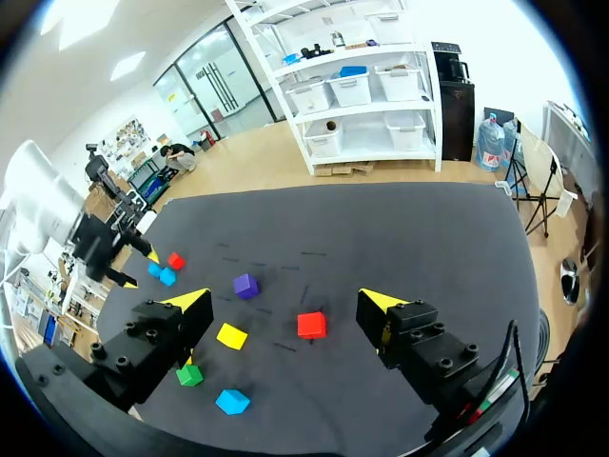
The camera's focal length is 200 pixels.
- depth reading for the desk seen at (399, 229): 0.30 meters
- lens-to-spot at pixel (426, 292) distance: 0.22 meters
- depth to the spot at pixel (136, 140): 3.68 meters
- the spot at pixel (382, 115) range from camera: 1.58 meters
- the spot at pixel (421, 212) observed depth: 0.30 meters
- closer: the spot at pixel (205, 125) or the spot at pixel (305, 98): the spot at pixel (305, 98)
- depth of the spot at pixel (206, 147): 4.22 meters
